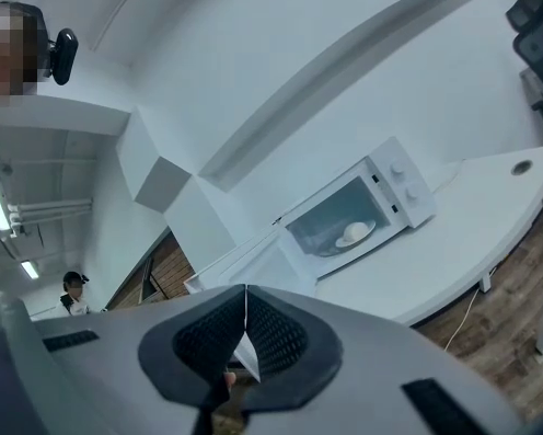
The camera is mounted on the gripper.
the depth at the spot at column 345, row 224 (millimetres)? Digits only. 630
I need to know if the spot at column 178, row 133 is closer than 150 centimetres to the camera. Yes
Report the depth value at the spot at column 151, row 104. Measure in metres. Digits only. 0.880
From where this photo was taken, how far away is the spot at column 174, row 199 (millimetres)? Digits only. 903
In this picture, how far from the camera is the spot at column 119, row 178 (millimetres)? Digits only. 1208
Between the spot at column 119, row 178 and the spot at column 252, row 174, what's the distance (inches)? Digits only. 56.4
